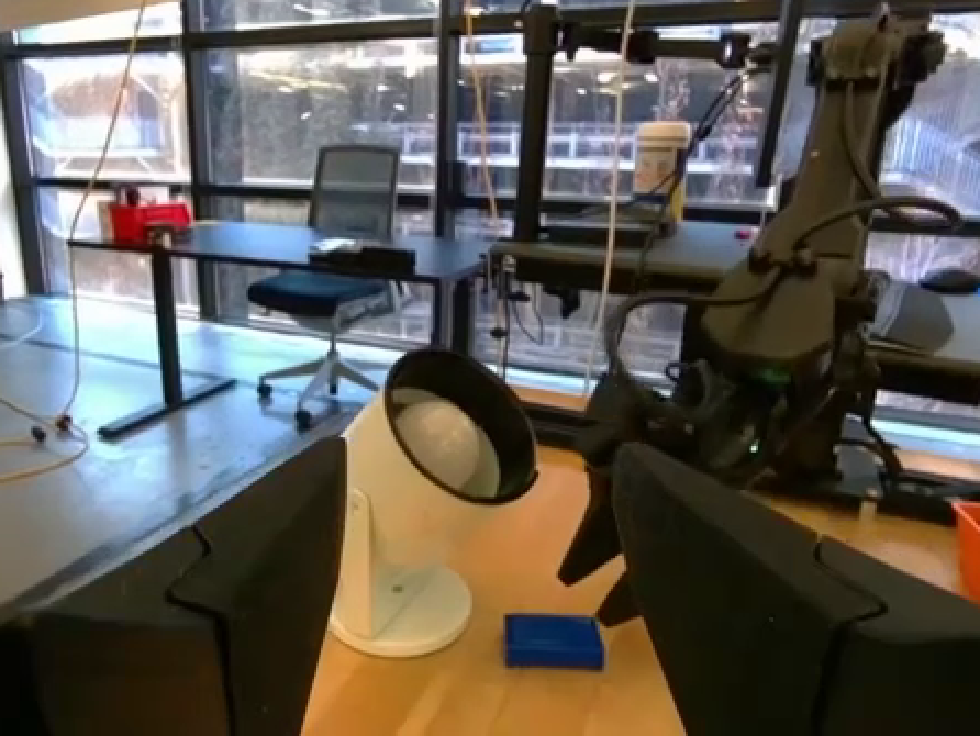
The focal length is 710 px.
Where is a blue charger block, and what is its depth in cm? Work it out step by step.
Position in the image: (550, 640)
Edges: (505, 639), (600, 642)
Span in the image = √((600 - 505)² + (642 - 639)²) = 95 px
Real span ≈ 6.2 cm
Depth = focal length × real span / span in the image = 710 × 6.2 / 95 = 46.3 cm
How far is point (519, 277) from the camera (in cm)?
126.7
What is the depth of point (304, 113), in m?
3.795
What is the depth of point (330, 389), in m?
3.226
